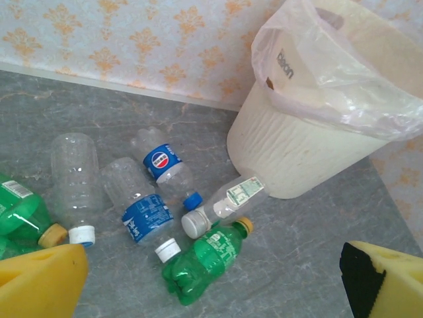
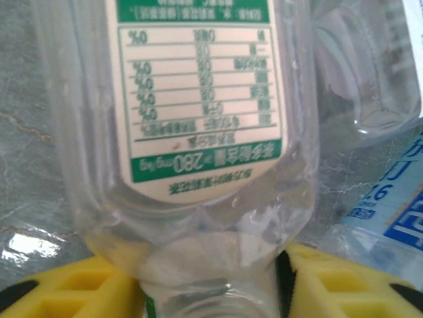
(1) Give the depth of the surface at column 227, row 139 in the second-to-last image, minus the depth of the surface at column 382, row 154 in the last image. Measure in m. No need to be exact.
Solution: 0.44 m
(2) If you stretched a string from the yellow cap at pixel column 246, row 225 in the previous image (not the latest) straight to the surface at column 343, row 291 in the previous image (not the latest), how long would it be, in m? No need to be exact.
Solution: 0.23 m
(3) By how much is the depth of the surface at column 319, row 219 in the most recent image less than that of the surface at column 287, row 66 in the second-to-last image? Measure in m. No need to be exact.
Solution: 0.24 m
